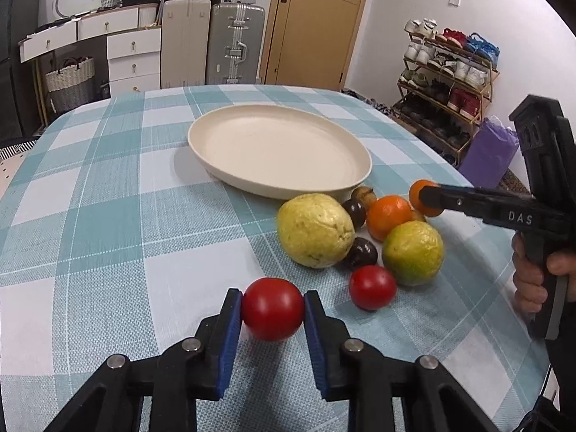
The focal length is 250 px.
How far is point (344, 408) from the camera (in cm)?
12.7
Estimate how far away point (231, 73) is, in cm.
155.1
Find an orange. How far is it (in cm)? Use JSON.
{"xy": [389, 217], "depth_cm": 21.2}
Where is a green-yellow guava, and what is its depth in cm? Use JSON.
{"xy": [413, 252], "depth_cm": 18.2}
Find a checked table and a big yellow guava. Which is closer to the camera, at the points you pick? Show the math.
Checked table: at (87, 204), depth: about 20.8 cm
Big yellow guava: at (315, 230), depth: about 16.6 cm
Compare the depths: 16.6 < 20.8
Closer to the camera: big yellow guava
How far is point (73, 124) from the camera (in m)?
0.33
